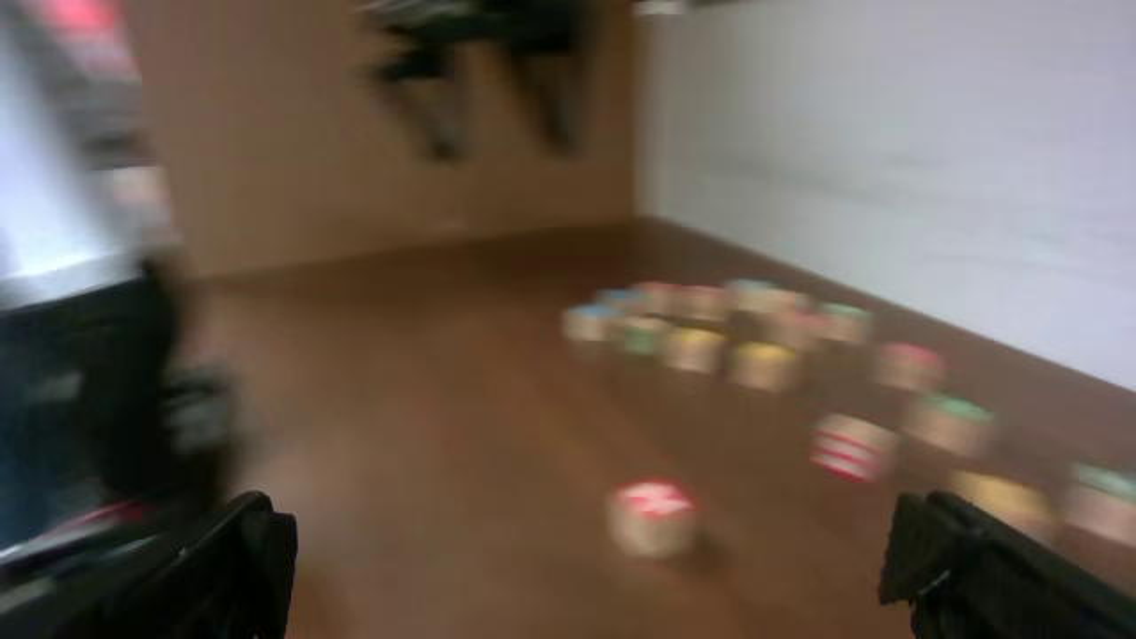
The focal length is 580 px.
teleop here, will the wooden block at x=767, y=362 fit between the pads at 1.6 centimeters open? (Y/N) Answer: N
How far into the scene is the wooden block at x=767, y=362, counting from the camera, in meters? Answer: 0.521 meters
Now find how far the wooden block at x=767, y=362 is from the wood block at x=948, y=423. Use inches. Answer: 5.7 inches
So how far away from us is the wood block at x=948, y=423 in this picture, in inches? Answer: 17.2 inches
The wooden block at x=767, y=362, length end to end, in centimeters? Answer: 6.1 centimeters
